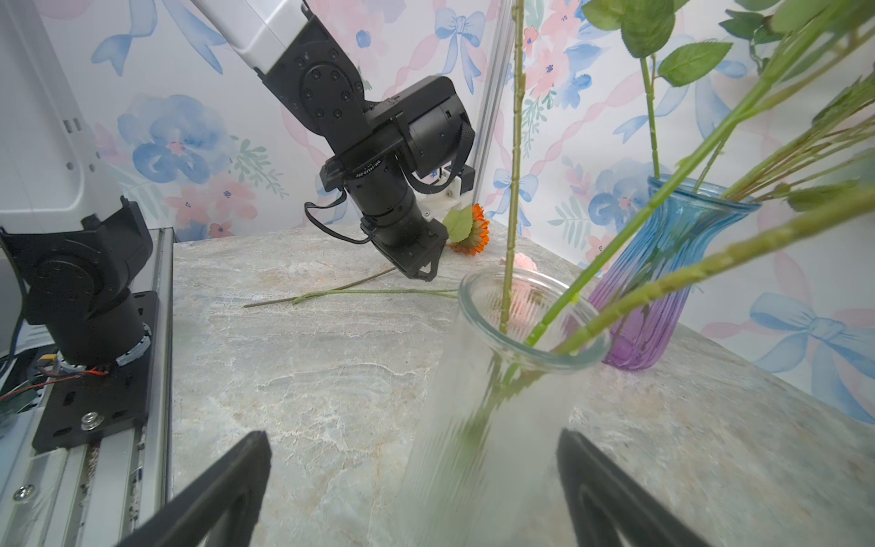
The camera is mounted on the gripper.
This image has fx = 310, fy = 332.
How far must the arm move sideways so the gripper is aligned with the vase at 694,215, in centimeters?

right by 29.3

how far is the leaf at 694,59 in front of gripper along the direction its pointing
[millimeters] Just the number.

281

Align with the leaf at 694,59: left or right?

right

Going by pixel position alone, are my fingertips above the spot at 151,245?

no

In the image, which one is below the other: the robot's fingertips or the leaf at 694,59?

the robot's fingertips

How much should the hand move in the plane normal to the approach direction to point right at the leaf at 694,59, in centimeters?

right by 27.0, up by 12.5

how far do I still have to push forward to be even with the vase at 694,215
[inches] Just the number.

9.6

